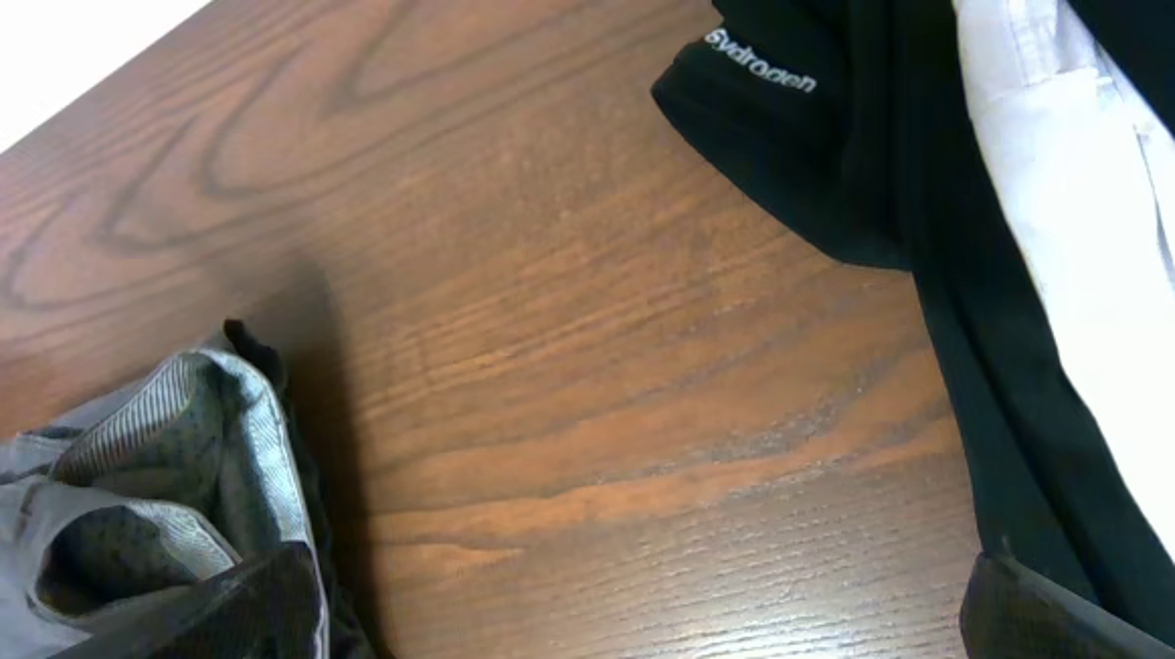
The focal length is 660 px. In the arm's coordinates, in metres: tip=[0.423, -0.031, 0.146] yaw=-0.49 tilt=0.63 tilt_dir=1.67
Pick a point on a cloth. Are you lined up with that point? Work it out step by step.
Cloth: pixel (1165, 302)
Going straight down, the gripper lands at: (803, 491)
Error right in the picture ≈ 0.107 m
Error up in the picture ≈ 0.061 m
Picture right, in the arm's axes = (cos(yaw), sin(yaw)) = (cos(-0.49), sin(-0.49)) = (0.882, -0.471)
Picture up, in the arm's axes = (-sin(yaw), cos(yaw)) = (0.471, 0.882)
Move = error right * picture right + error up * picture up = 0.107 * (0.882, -0.471) + 0.061 * (0.471, 0.882) = (0.123, 0.003) m
Goal = tip + move = (0.423, -0.031) + (0.123, 0.003) = (0.546, -0.028) m
Distance to move = sqrt(0.123^2 + 0.003^2) = 0.123 m
Lined up (within 0.02 m)? 0.123 >= 0.02, so no
